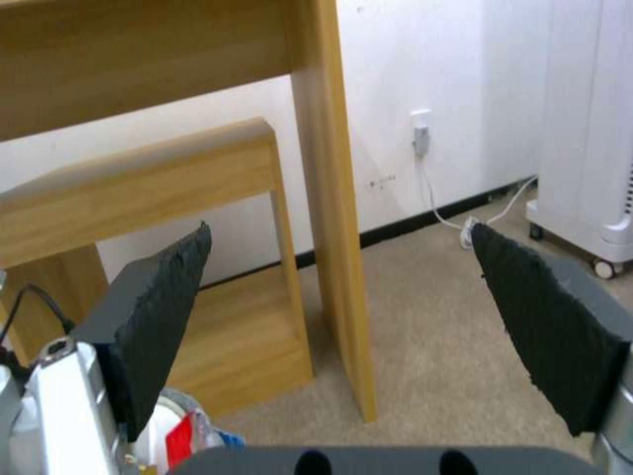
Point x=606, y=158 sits 81.2 cm from the camera.
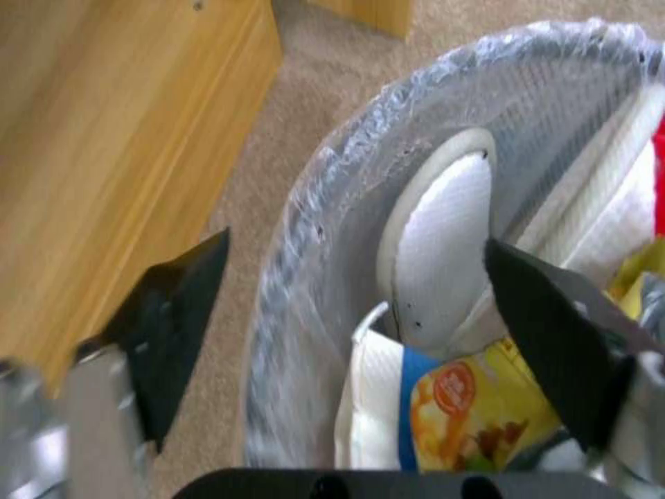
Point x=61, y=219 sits 33.2 cm from the camera.
